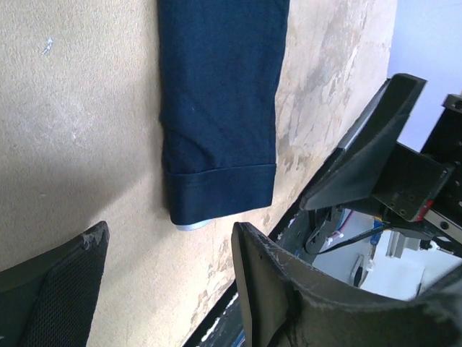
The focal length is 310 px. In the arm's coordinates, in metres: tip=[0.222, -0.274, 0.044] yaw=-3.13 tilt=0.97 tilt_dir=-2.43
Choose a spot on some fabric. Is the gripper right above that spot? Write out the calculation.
Fabric: pixel (223, 35)
Where the gripper would land: (128, 209)
Error right in the picture ≈ 0.051 m
Error up in the picture ≈ 0.093 m
Picture right, in the arm's axes = (cos(yaw), sin(yaw)) = (cos(-3.13), sin(-3.13)) = (-1.000, -0.012)
Picture up, in the arm's axes = (-sin(yaw), cos(yaw)) = (0.012, -1.000)
Move = error right × picture right + error up × picture up = 0.051 × (-1.000, -0.012) + 0.093 × (0.012, -1.000) = (-0.050, -0.094) m
New position = tip + move = (0.222, -0.274) + (-0.050, -0.094) = (0.172, -0.368) m
Length of the move = √((-0.050)² + (-0.094)²) = 0.106 m
Lined up (within 0.02 m)? 0.106 ≥ 0.02, so no
